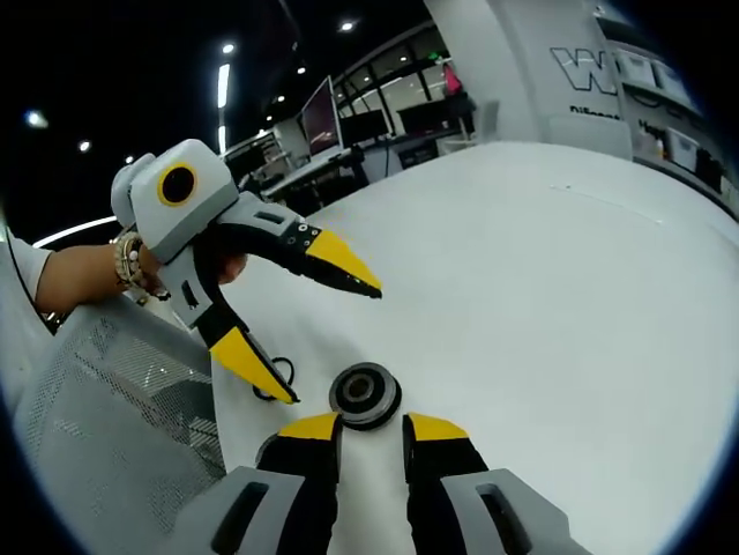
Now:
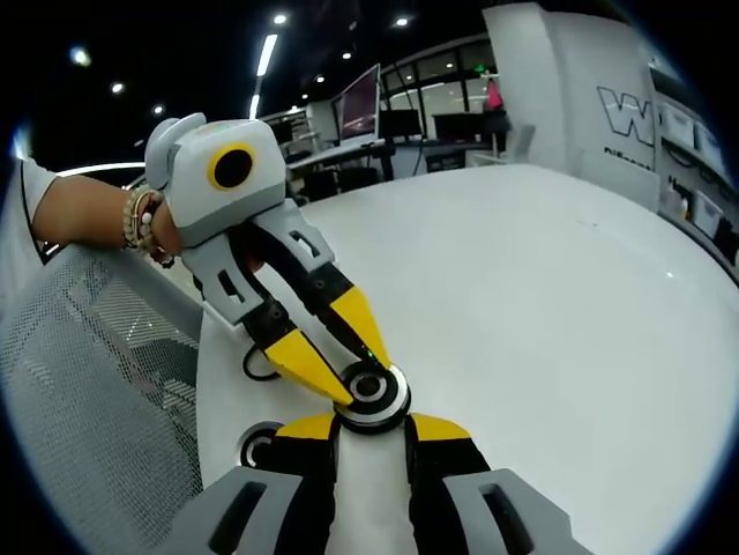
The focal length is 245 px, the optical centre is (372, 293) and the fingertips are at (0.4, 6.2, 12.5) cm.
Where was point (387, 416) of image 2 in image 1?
[378, 408]
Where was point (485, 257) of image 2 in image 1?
[462, 244]
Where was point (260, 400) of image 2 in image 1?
[271, 417]
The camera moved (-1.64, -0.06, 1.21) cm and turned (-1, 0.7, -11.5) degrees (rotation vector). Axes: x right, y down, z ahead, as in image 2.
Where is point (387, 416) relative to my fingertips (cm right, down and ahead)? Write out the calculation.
Same point in image 1: (378, 408)
Lens distortion: small
Corrected for the turn = (378, 408) rotated by (1, -0.7, 11.5) degrees = (353, 401)
Disparity in x = 353 − 387 = -34 px
Pixels from centre = 353 − 372 = -19 px
Depth = (focal length × move right − pixels from centre × move ahead) ÷ disparity = (245 × (-1.64) − (-19) × 1.21) ÷ (-34) = (-401.8 − (-22.99)) ÷ (-34) = -378.81 ÷ (-34) = 11.1 cm
Right of the camera ≈ 0.7 cm
Down from the camera ≈ 6.1 cm
From the fingertips = (right, down, depth) − fingertips = (0.7, 6.1, 11.1) − (0.4, 6.2, 12.5) = (0.3, -0.1, -1.4) cm
Would the fingertips close on that exact spot? yes
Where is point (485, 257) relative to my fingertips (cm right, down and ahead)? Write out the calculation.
Same point in image 1: (462, 244)
Lens distortion: too large to triangulate
Estimated depth ≈ 24.4 cm
Right of the camera ≈ 12.2 cm
Down from the camera ≈ -4.0 cm
From the fingertips = (right, down, depth) − fingertips = (12.2, -4.0, 24.4) − (0.4, 6.2, 12.5) = (11.8, -10.2, 11.9) cm
Would the fingertips close on that exact spot? no
